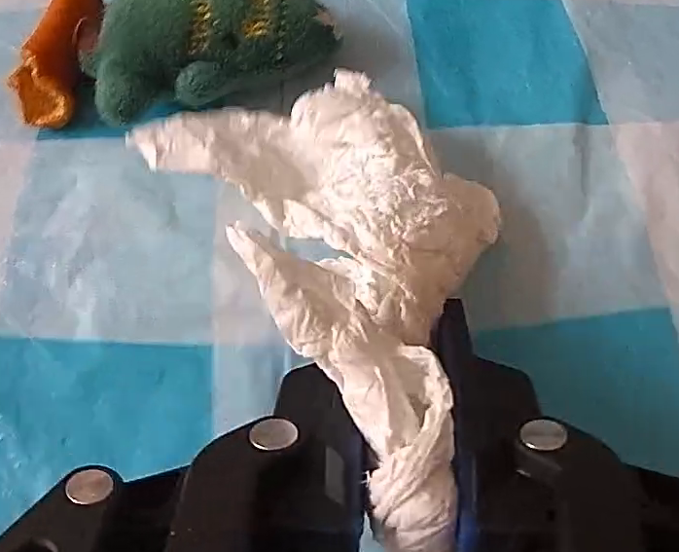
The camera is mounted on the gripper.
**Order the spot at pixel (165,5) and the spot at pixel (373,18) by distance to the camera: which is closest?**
spot at pixel (165,5)

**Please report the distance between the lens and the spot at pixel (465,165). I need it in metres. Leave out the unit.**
0.146

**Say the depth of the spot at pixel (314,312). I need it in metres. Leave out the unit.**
0.101

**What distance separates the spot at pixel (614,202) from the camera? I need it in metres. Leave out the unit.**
0.143

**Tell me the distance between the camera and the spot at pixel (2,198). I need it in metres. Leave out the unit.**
0.138

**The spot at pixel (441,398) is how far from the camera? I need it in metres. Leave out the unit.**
0.089

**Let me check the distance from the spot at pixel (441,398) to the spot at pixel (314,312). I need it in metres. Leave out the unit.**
0.026

